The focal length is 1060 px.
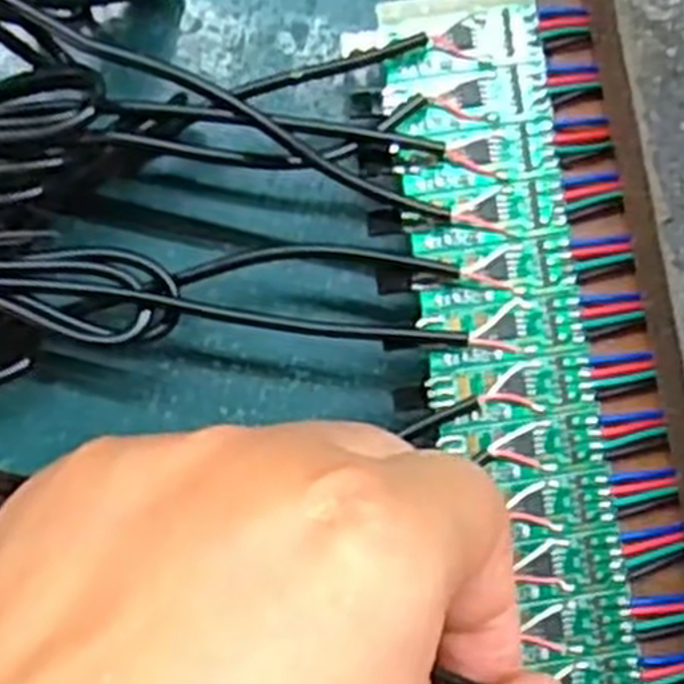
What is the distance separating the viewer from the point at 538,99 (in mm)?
215

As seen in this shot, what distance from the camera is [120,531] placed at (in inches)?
5.92

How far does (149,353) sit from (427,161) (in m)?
0.07

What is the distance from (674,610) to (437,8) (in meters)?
0.13

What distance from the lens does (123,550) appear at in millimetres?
148

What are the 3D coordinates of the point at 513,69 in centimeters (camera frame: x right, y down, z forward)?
(3.5, -5.6, 21.6)

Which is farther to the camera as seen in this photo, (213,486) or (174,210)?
(174,210)

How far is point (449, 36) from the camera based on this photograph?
0.22 m

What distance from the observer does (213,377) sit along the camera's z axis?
0.23 meters

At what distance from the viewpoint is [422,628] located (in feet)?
0.47

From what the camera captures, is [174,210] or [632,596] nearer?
[632,596]

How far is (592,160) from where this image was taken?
213mm

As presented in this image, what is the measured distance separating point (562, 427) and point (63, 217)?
0.363ft

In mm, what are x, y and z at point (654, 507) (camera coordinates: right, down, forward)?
(62, 33, 204)

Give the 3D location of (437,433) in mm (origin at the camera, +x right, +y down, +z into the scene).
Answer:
(19, 18, 210)

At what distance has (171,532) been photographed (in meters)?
0.15

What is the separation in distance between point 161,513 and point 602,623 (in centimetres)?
9.8

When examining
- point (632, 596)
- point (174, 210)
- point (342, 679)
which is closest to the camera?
point (342, 679)

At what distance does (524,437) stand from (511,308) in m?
0.03

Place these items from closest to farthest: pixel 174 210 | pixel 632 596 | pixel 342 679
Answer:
pixel 342 679 < pixel 632 596 < pixel 174 210

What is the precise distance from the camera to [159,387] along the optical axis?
0.23m

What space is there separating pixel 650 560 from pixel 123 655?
111mm
